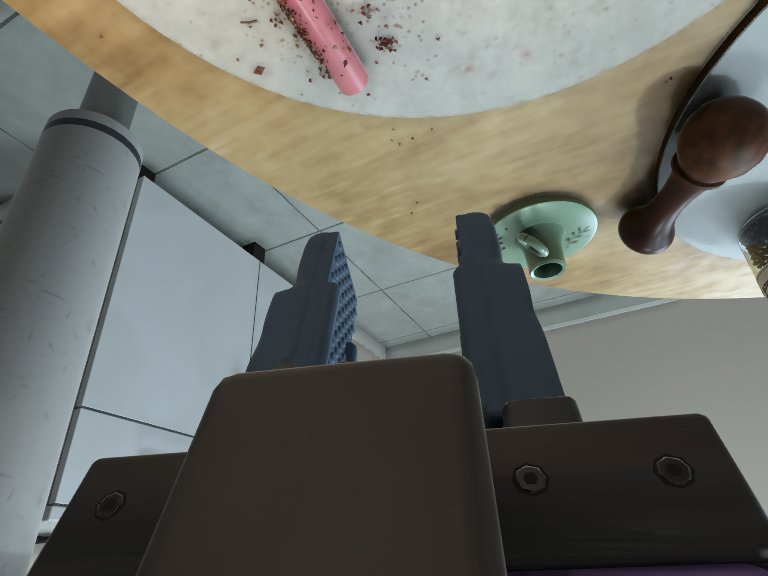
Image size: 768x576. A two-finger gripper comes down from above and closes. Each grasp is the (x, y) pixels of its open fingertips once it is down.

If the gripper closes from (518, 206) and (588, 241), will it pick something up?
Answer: No

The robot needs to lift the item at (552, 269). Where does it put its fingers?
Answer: [[503, 246], [574, 227]]

